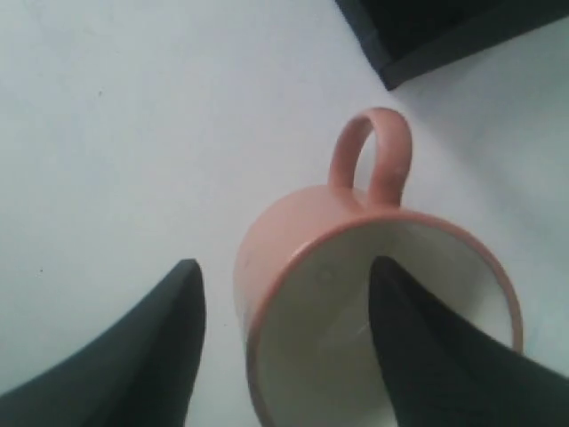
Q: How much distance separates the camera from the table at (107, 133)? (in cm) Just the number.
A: 19.9
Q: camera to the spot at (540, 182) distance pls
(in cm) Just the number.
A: 23.1
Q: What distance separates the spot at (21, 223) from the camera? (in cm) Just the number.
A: 19.4
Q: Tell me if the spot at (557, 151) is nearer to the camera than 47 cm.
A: Yes
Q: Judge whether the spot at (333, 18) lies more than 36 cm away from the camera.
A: No
